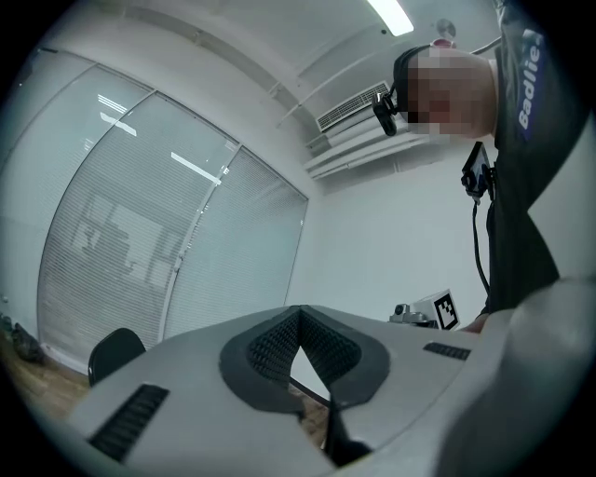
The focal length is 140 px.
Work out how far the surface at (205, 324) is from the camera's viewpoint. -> Around 0.93 m
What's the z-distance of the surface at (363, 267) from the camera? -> Around 1.38 m
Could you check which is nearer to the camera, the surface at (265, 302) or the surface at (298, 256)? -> The surface at (265, 302)
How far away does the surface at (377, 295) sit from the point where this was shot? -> Around 1.17 m
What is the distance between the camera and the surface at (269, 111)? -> Around 1.58 m
